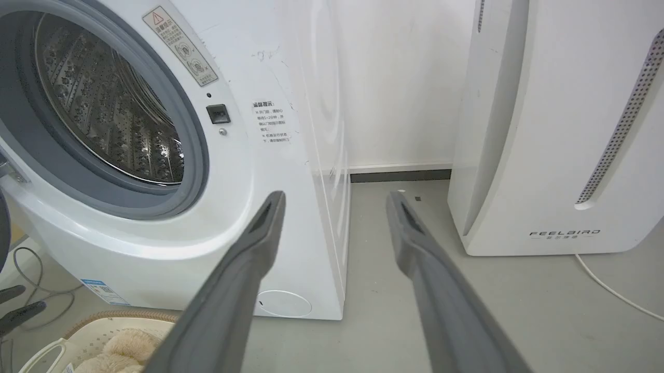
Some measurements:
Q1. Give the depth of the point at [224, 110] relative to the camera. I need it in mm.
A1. ~289 mm.

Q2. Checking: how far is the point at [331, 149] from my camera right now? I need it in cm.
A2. ~48.5 cm.

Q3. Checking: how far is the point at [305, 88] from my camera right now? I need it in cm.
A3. ~29.7 cm.

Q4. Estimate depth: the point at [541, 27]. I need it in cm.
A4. ~32.1 cm.

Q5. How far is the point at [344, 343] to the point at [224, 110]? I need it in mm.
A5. ~498 mm.

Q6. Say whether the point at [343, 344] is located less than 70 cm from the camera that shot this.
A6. Yep.

